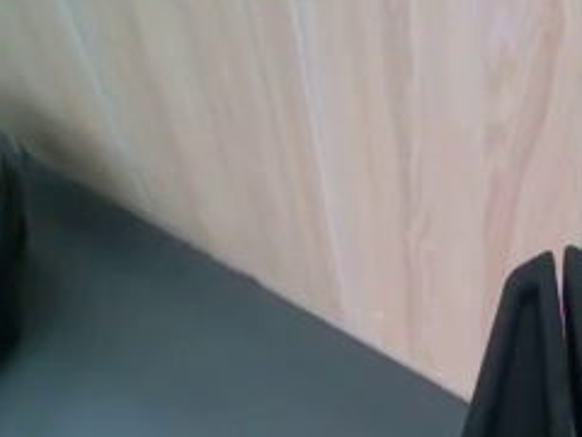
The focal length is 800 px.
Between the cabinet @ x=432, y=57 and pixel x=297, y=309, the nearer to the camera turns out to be the cabinet @ x=432, y=57.
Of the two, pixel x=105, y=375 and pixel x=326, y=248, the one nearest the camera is pixel x=326, y=248.
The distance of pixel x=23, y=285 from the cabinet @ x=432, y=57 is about 88 cm.
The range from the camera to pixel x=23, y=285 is 138 cm.
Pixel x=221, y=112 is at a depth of 102 cm.
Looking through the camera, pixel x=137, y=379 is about 121 cm away.
